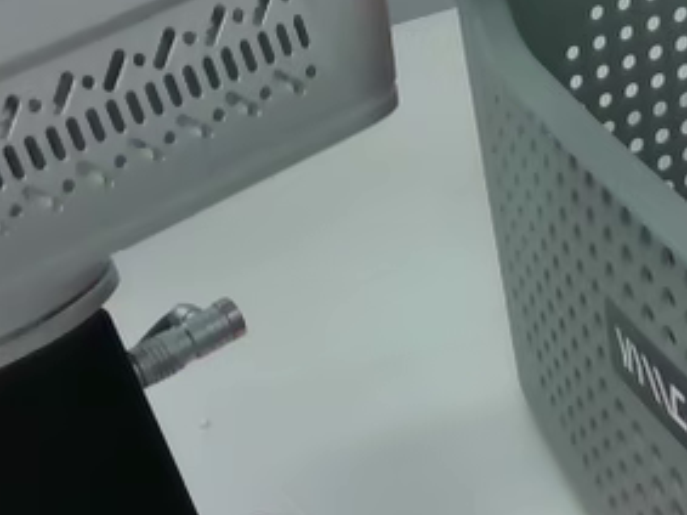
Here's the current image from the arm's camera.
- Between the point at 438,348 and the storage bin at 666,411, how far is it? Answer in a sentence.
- The distance from the storage bin at 666,411 to the point at 438,348 is 20.8 cm.
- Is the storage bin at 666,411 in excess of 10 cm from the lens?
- yes
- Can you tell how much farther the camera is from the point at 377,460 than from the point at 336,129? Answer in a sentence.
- Measured from the camera, the point at 377,460 sits behind the point at 336,129 by 22.1 cm.
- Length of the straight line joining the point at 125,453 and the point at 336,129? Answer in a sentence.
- In the real scene, the point at 125,453 and the point at 336,129 are separated by 7.4 cm, point to point.
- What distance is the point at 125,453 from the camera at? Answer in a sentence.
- The estimated depth of the point at 125,453 from the camera is 28.1 cm.
